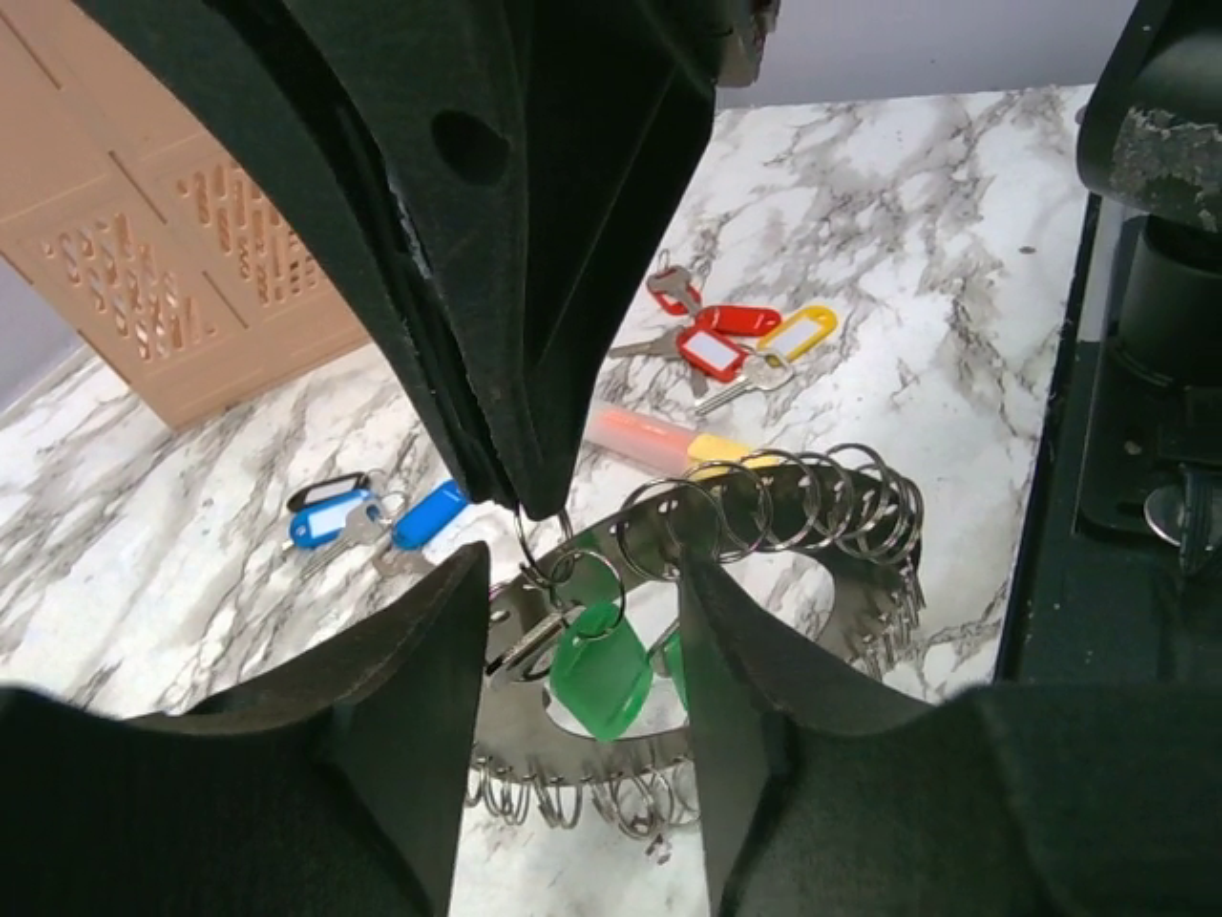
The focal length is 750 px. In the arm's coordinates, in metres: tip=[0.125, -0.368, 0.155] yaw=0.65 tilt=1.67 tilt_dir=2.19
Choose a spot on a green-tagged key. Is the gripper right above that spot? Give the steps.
Green-tagged key: pixel (600, 667)
Going straight down, the gripper lands at: (583, 562)
Offset right in the image ≈ -0.005 m, ignoring height (the point only appears right of the landing spot because of the viewpoint)
Offset up in the image ≈ -0.005 m
Image right, in the arm's axes = (cos(yaw), sin(yaw)) = (cos(0.65), sin(0.65)) = (0.796, 0.605)
Image up, in the arm's axes = (-sin(yaw), cos(yaw)) = (-0.605, 0.796)
Move = offset right * image right + offset up * image up = -0.005 * (0.796, 0.605) + (-0.005) * (-0.605, 0.796) = (-0.001, -0.007) m
Target = tip + move = (0.125, -0.368) + (-0.001, -0.007) = (0.124, -0.375) m
Length of the move = sqrt((-0.001)^2 + (-0.007)^2) = 0.007 m
Lined up (within 0.02 m)? 0.007 < 0.02, so yes
